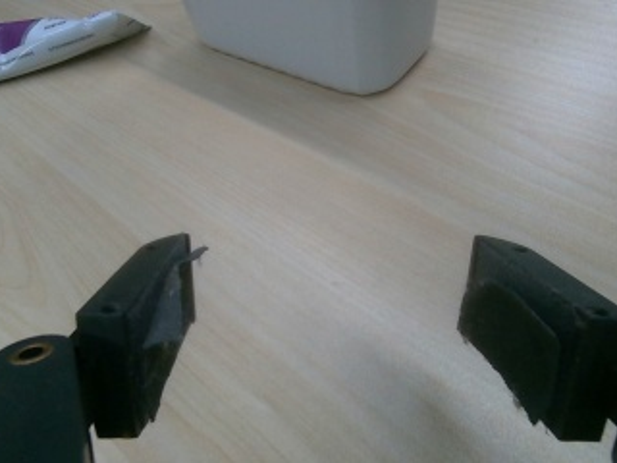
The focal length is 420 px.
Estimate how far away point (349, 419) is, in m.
0.133
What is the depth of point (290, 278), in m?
0.165
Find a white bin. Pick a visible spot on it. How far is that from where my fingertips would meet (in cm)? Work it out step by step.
Where the fingertips would meet: pixel (323, 255), depth ≈ 11.2 cm
White bin: pixel (346, 43), depth ≈ 19.3 cm
Ahead = object depth - fingertip depth = 19.3 - 11.2 = 8.1 cm
Right of the fingertips ≈ 1.7 cm
Down from the fingertips ≈ -9.3 cm
Straight-line distance = sqrt(ahead^2 + right^2 + down^2) = sqrt(8.1^2 + 1.7^2 + (-9.3)^2) = 12.4 cm
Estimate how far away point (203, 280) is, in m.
0.172
